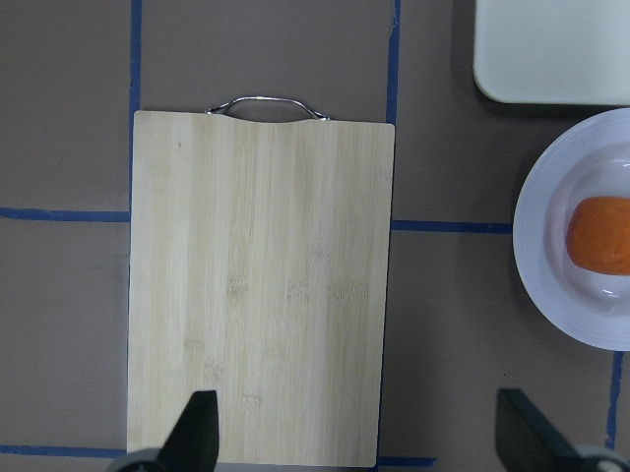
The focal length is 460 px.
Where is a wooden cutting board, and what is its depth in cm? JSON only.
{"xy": [261, 218], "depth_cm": 43.0}
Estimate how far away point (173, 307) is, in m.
0.434
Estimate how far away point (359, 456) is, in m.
0.448
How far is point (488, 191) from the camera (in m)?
0.441
